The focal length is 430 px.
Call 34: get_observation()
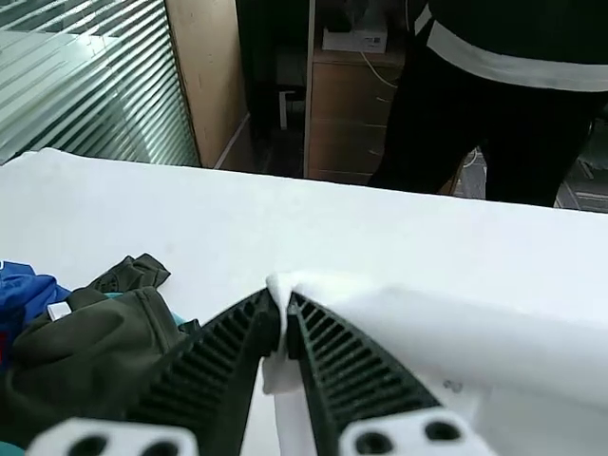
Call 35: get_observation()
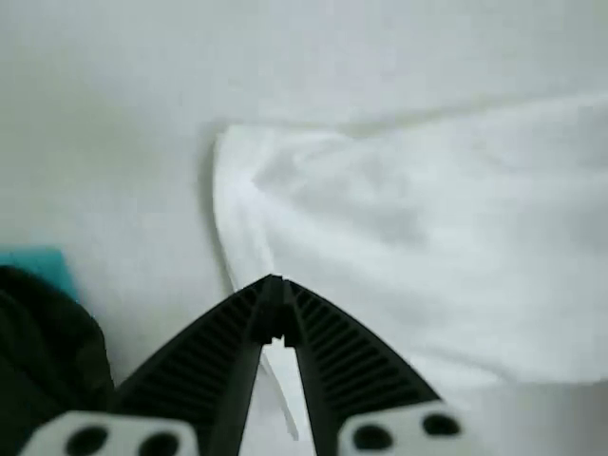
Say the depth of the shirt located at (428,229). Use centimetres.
Close to 19.0 centimeters.
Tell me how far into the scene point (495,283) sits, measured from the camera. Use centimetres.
19.7 centimeters or so.
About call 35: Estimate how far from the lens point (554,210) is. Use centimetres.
Estimated at 18.6 centimeters.
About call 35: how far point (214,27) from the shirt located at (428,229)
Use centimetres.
12.2 centimeters or so.
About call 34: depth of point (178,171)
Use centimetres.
63.5 centimeters.
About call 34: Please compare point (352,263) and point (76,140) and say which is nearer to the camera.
Point (352,263) is closer to the camera.
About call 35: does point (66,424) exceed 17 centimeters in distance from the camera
No.
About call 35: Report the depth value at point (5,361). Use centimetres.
Close to 16.9 centimeters.
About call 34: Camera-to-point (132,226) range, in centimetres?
I'd say 54.3 centimeters.
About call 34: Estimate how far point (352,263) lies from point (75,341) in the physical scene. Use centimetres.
About 29.5 centimeters apart.
